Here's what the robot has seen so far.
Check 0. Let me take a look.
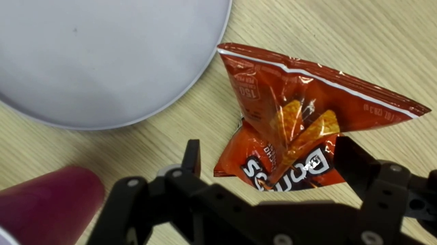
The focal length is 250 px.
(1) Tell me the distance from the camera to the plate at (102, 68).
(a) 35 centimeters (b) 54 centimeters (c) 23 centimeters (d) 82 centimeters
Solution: c
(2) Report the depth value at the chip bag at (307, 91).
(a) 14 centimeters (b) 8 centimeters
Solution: a
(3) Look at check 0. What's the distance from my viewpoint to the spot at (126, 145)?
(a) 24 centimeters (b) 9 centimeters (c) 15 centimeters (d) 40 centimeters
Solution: a
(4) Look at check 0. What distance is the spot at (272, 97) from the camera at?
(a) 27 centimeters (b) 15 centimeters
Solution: b
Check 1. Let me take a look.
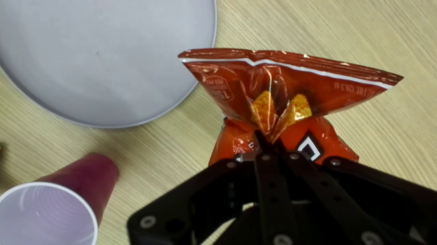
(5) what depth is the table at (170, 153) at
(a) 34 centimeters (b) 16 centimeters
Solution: a
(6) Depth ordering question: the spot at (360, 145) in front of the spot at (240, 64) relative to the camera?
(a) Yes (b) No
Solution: b
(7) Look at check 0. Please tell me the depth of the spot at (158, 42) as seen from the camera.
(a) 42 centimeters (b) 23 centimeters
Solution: b
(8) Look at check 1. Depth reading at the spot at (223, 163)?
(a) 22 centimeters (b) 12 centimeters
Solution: b
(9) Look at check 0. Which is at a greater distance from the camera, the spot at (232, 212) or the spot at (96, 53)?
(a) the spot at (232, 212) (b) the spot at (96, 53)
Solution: b
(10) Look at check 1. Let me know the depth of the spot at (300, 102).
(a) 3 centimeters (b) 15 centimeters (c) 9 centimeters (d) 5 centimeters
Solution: b
